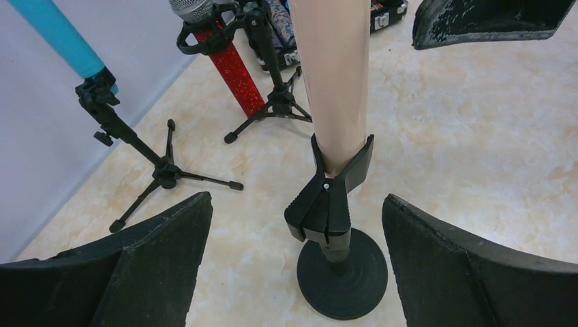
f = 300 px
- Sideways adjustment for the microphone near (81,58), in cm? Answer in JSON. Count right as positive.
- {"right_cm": -24.3}
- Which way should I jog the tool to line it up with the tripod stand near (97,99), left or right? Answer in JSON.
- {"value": "left"}
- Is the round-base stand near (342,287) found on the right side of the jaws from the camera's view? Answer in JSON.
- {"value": true}
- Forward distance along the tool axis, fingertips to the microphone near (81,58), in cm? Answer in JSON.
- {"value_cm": 22.4}
